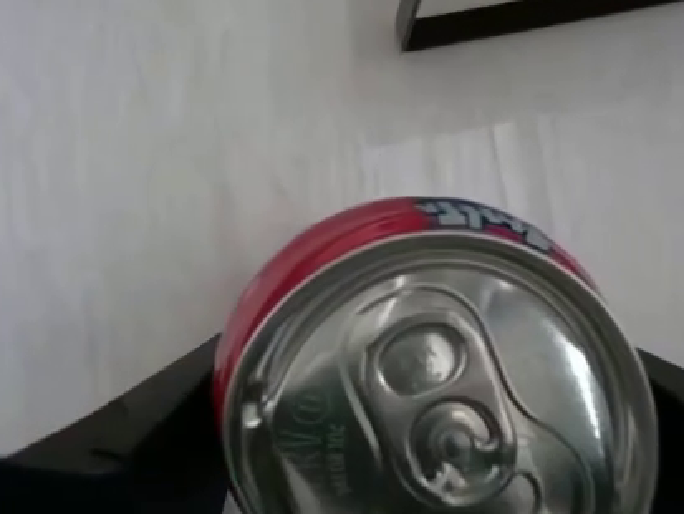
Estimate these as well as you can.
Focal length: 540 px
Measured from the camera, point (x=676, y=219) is 185 mm away.
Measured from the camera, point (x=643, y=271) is 185 mm away.
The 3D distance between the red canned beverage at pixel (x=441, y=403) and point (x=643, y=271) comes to 149 mm.
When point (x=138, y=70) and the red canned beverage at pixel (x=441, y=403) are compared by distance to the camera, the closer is the red canned beverage at pixel (x=441, y=403).
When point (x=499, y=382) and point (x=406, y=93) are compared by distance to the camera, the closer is point (x=499, y=382).
